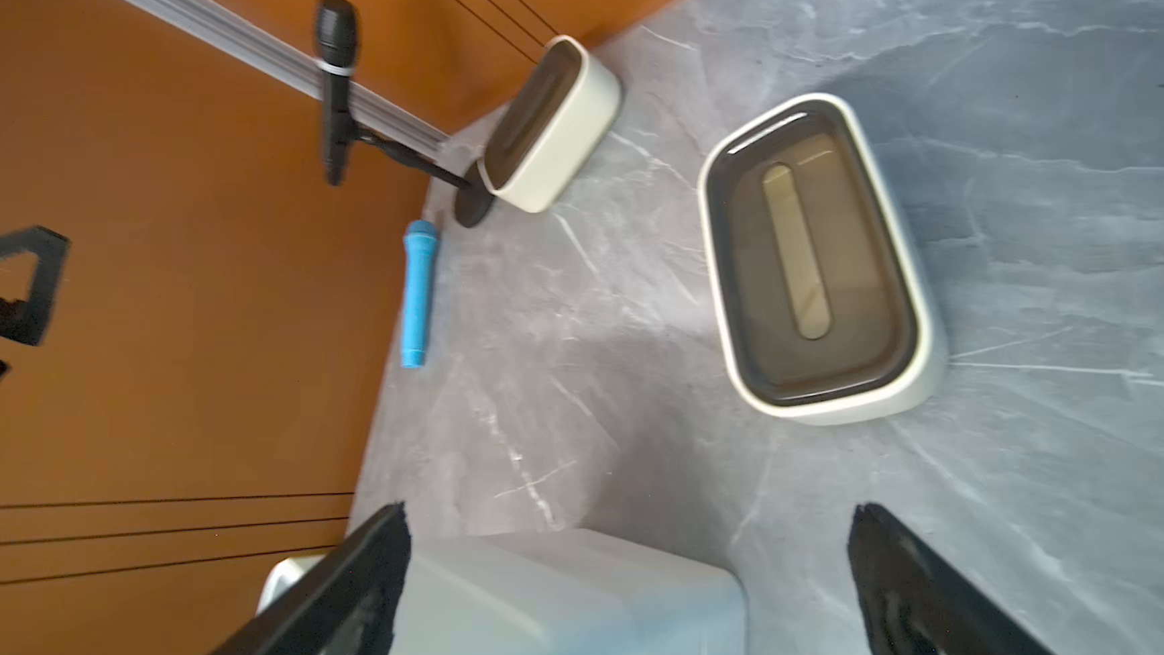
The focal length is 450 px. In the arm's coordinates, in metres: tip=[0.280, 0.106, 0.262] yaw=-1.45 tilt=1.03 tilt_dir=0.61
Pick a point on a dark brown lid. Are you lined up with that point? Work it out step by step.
Dark brown lid: at (815, 256)
Spot straight below the gripper: (888, 494)
Gap right in the image ~ -0.006 m
Gap up in the image ~ 0.133 m
Image right, in the arm's axes = (cos(yaw), sin(yaw)) = (cos(-1.45), sin(-1.45)) = (0.121, -0.993)
Image up, in the arm's axes = (-sin(yaw), cos(yaw)) = (0.993, 0.121)
Move = gap right * image right + gap up * image up = -0.006 * (0.121, -0.993) + 0.133 * (0.993, 0.121) = (0.131, 0.022) m
New position = tip + move = (0.280, 0.106) + (0.131, 0.022) = (0.411, 0.128) m
Length of the move = sqrt(0.131**2 + 0.022**2) = 0.133 m
Lined up (within 0.02 m)? 0.133 >= 0.02, so no
